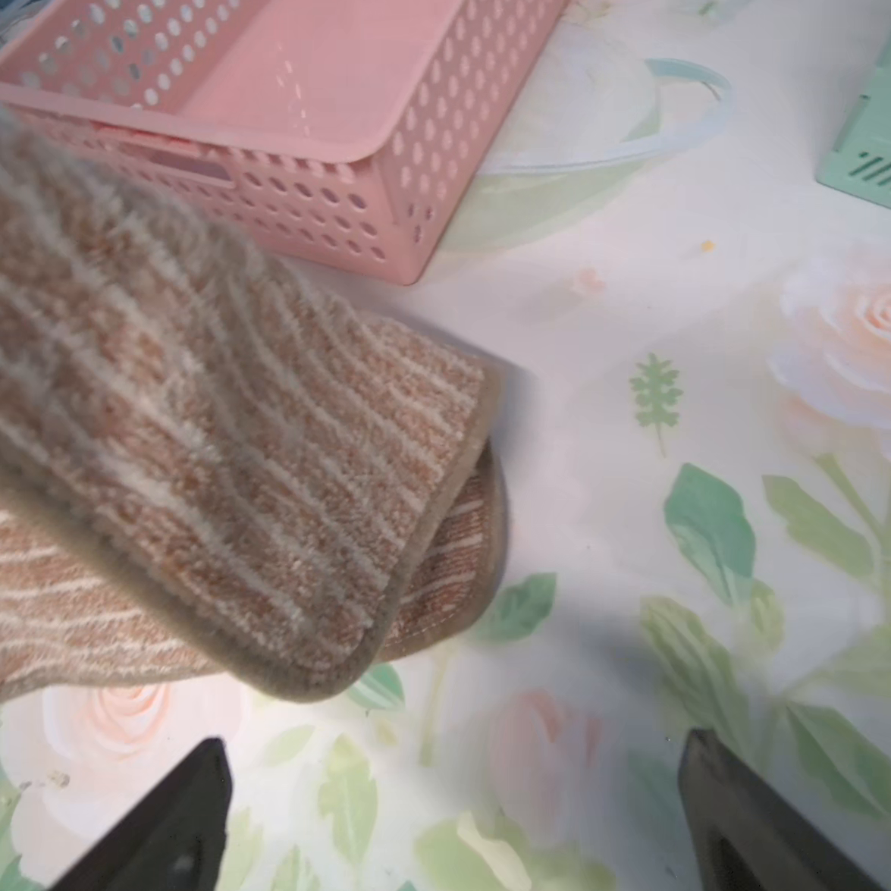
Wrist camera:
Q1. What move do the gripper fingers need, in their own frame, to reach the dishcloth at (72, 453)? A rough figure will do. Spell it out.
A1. left: seventy-nine millimetres; up: forty millimetres; forward: thirty-five millimetres

